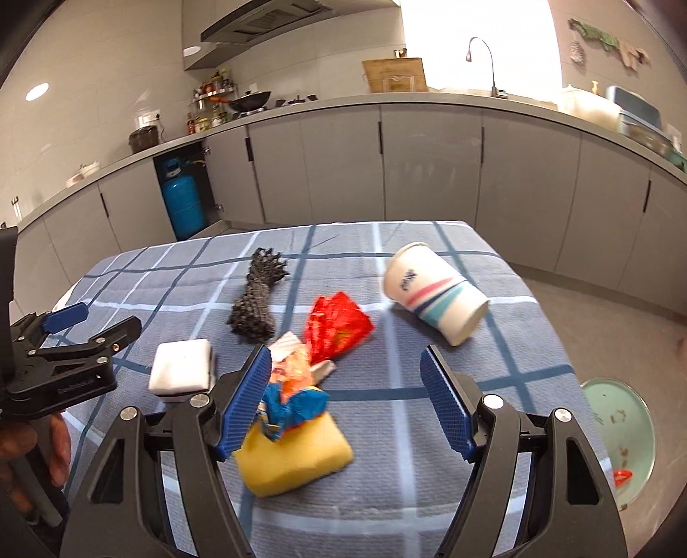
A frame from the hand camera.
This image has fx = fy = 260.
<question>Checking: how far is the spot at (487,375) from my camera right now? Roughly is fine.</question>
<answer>The range from the camera to the spot at (487,375) is 19 centimetres.</answer>
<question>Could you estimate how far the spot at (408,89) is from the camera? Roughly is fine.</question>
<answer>The distance between the camera and the spot at (408,89) comes out to 114 centimetres.</answer>
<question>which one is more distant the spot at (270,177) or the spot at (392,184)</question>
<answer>Of the spot at (270,177) and the spot at (392,184), the one sitting further away is the spot at (270,177).</answer>
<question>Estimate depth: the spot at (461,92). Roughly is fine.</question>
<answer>Judging by eye, the spot at (461,92) is 110 centimetres from the camera.</answer>
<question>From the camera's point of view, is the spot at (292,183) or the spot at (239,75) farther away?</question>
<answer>Out of the spot at (239,75) and the spot at (292,183), the one further from the camera is the spot at (239,75).</answer>
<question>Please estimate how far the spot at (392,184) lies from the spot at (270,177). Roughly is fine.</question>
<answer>Straight-line distance, the spot at (392,184) to the spot at (270,177): 73 centimetres.</answer>
